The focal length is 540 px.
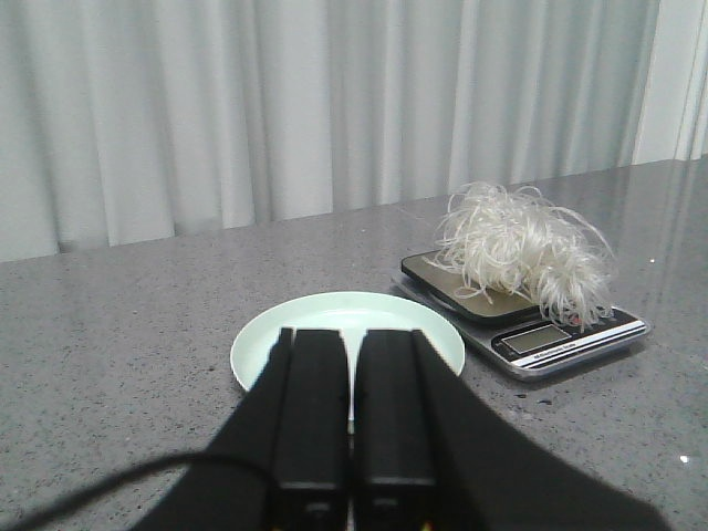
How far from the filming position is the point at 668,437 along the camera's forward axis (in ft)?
1.18

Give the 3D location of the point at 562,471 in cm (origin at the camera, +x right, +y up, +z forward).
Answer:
(2.6, -2.9, 6.8)

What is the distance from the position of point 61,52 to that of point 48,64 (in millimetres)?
22

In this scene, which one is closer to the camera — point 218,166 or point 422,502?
point 422,502

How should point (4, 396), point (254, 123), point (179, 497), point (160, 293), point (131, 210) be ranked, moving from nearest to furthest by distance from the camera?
1. point (179, 497)
2. point (4, 396)
3. point (160, 293)
4. point (131, 210)
5. point (254, 123)

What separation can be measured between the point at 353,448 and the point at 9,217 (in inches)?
27.76

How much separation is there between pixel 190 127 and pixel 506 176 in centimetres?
55.9

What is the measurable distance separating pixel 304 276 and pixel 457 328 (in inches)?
8.33

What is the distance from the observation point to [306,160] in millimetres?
795

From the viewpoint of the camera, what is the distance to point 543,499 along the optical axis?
6.3 centimetres

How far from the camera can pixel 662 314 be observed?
1.697 ft

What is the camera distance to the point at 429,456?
81mm

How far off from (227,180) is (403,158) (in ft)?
0.95

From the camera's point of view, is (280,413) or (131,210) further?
(131,210)

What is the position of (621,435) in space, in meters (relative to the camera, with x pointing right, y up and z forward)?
(0.177, -0.129, 0.363)

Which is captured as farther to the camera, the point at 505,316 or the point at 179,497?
the point at 505,316

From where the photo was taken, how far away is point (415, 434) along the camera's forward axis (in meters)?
0.09

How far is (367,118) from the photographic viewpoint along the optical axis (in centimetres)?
83.4

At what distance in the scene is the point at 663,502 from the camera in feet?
1.02

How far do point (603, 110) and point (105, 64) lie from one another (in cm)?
86.1

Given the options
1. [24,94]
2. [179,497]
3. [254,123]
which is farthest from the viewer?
[254,123]

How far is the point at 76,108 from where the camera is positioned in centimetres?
65.2

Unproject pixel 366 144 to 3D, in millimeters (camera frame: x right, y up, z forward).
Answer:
(18, 151, 848)
